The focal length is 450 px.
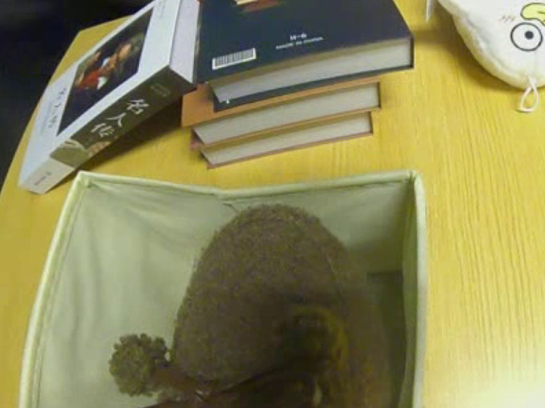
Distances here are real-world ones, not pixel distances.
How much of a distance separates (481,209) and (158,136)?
14.16 inches

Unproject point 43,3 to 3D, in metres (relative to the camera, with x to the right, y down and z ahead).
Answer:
(-0.415, -0.401, 0.636)

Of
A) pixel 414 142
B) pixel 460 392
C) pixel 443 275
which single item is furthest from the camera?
pixel 414 142

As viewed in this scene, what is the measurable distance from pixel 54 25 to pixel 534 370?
89.0 centimetres

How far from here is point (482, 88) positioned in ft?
1.375

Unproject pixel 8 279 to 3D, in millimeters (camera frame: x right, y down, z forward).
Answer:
(-335, 95, 490)

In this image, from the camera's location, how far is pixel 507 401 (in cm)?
27.4

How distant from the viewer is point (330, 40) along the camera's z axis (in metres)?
0.334

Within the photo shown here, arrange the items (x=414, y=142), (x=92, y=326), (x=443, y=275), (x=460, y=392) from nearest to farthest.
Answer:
(x=92, y=326) < (x=460, y=392) < (x=443, y=275) < (x=414, y=142)

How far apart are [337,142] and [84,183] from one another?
251 mm

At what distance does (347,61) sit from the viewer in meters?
0.341

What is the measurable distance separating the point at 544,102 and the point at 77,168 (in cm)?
53.7

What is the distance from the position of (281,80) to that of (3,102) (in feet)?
2.284

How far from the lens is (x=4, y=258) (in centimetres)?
50.9

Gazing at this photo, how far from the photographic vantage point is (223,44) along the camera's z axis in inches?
14.46

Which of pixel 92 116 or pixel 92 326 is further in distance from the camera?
pixel 92 116

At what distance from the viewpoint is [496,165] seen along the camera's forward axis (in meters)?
0.374

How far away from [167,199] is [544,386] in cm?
31.1

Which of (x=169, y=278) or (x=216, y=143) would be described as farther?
(x=216, y=143)

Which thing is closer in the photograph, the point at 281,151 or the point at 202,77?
the point at 202,77

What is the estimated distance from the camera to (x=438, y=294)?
0.333 metres

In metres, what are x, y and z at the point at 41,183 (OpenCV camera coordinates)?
(-0.291, -0.036, 0.515)

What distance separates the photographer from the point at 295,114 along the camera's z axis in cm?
39.0
